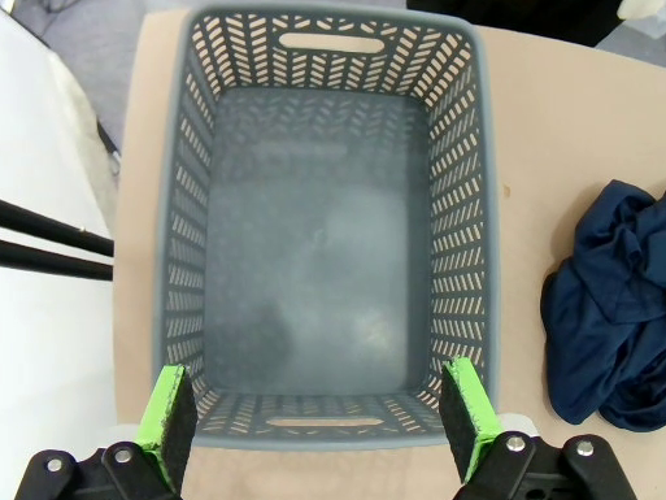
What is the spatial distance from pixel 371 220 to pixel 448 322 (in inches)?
4.55

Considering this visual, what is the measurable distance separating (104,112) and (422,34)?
127.3 centimetres

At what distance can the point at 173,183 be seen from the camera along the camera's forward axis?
297 millimetres

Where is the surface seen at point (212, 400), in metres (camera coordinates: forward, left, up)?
(0.357, 0.097, -0.120)

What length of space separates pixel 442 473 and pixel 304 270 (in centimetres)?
23.5

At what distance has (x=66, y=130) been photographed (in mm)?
1184

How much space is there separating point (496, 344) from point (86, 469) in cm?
26.5

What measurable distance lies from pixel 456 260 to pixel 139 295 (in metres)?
0.277

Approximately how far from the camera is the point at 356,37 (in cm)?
34.2

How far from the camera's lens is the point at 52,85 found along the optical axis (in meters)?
1.197

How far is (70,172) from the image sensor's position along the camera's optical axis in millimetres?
1114

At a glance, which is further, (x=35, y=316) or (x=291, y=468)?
(x=35, y=316)

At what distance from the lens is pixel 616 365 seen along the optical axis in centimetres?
39.8

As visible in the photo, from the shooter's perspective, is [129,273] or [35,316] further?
[35,316]

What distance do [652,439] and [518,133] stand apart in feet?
1.287

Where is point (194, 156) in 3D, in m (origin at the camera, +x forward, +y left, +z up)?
(0.354, 0.109, 0.073)

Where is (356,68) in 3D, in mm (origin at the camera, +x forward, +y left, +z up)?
(394, -20, 160)

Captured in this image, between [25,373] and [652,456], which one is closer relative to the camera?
[652,456]

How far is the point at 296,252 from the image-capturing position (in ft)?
1.359

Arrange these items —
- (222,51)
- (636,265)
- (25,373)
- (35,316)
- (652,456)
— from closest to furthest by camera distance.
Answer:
(222,51) < (636,265) < (652,456) < (25,373) < (35,316)

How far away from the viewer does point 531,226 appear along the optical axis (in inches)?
17.44

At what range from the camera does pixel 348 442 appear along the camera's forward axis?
278mm

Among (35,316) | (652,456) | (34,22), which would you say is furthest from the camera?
(34,22)
